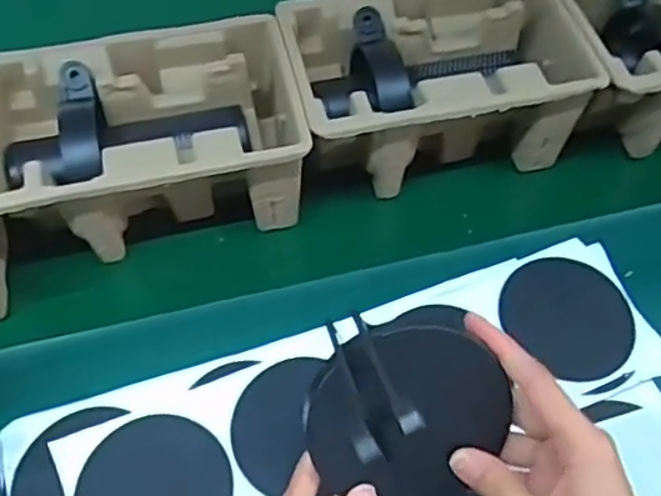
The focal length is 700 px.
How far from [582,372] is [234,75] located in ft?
1.09

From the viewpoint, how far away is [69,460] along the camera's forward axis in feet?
1.45

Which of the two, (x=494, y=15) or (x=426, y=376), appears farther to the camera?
(x=494, y=15)

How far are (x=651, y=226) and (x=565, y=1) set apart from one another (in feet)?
0.63

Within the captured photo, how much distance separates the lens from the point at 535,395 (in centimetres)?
32.5

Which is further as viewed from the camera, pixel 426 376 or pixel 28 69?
pixel 28 69

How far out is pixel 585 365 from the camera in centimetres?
48.6

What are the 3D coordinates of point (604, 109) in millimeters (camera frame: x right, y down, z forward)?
(220, -111, 558)

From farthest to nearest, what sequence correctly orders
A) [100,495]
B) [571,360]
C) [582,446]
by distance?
[571,360]
[100,495]
[582,446]

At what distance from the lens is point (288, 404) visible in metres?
0.46

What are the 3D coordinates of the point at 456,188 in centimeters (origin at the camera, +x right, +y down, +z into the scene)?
(10.9, -5.2, 60.3)

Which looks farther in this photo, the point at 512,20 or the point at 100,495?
the point at 512,20

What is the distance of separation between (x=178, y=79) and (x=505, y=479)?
38.8 cm

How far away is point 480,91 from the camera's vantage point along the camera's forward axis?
1.645 feet

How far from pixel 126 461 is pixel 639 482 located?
0.34 m

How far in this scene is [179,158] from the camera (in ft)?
1.56

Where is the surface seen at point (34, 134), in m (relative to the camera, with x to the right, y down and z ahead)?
(-0.230, -0.088, 0.541)

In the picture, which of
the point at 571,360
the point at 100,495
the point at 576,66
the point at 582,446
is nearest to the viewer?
the point at 582,446

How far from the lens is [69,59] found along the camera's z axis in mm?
519

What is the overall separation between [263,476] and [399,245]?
23.8cm

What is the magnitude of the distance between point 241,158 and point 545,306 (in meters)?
0.24

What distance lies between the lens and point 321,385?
457 millimetres

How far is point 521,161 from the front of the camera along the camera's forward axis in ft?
1.96
